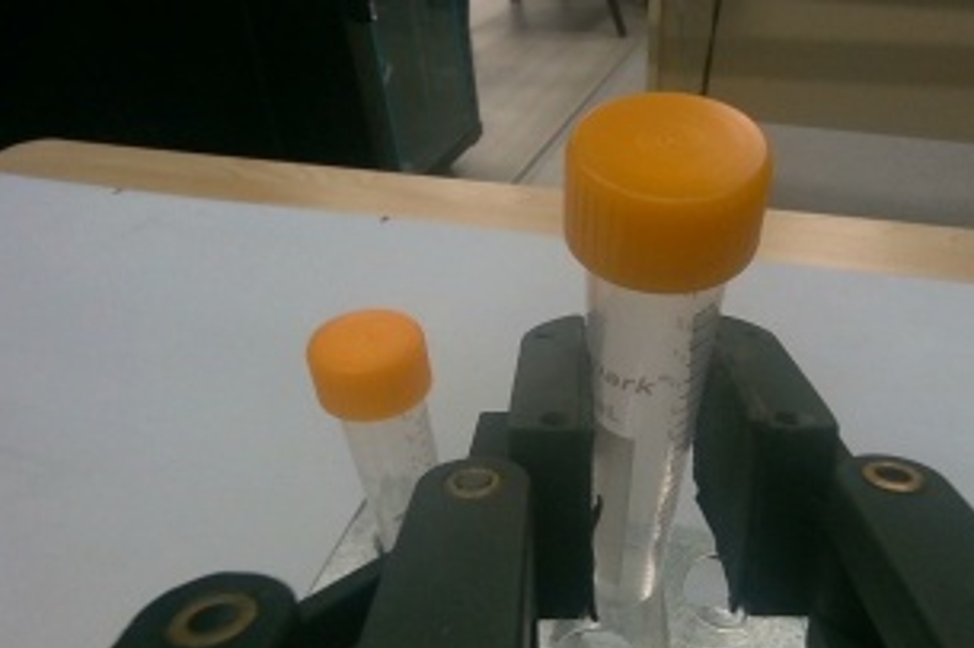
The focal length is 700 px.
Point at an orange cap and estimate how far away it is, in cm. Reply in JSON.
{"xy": [665, 151], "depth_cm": 6.1}
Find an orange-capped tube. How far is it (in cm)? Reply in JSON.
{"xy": [365, 349], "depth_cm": 12.2}
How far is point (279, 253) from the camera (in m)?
0.399
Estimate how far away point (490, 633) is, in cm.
5.3
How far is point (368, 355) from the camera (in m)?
0.121
